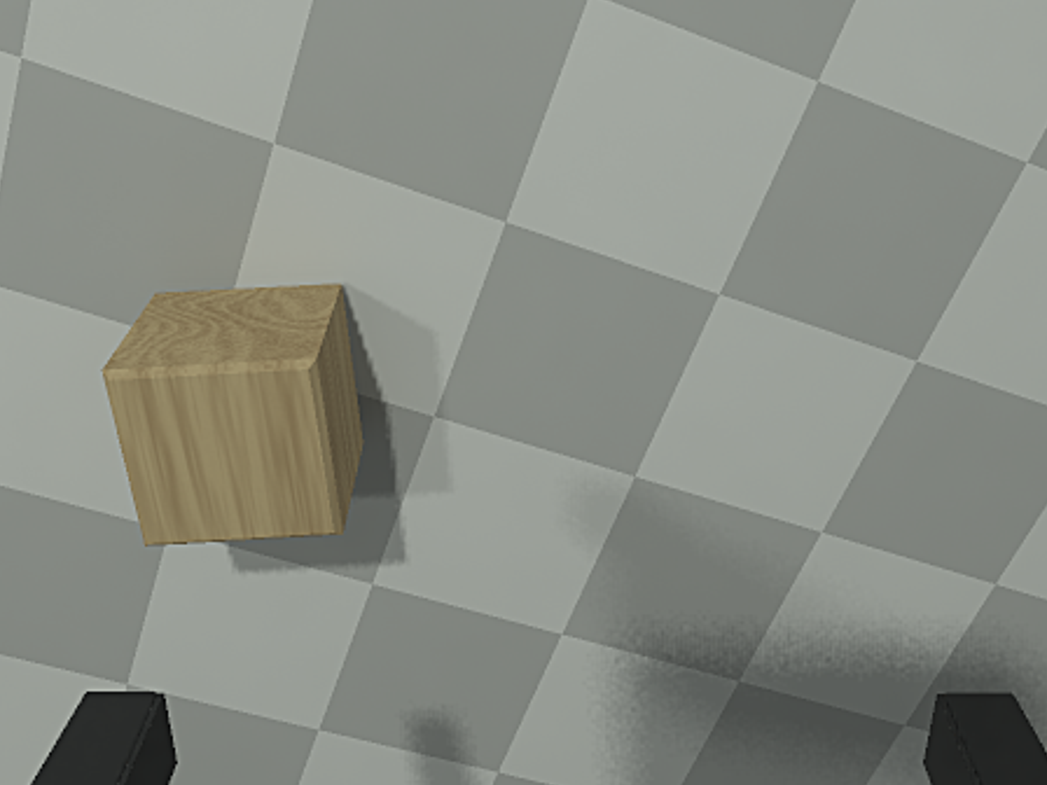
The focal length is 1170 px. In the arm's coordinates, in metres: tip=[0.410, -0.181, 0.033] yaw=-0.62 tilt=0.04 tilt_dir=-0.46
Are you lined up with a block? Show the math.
Block: pixel (237, 414)
Spot straight below the gripper: (534, 328)
Gap right in the image ≈ -0.050 m
Gap up in the image ≈ 0.001 m
Image right, in the arm's axes = (cos(yaw), sin(yaw)) = (cos(-0.62), sin(-0.62)) = (0.814, -0.581)
Image up, in the arm's axes = (-sin(yaw), cos(yaw)) = (0.581, 0.814)
Move = gap right × image right + gap up × image up = -0.050 × (0.814, -0.581) + 0.001 × (0.581, 0.814) = (-0.040, 0.030) m
New position = tip + move = (0.410, -0.181) + (-0.040, 0.030) = (0.370, -0.151) m
Distance to move = √((-0.040)² + 0.030²) = 0.050 m
Lined up (within 0.02 m)? 0.050 ≥ 0.02, so no
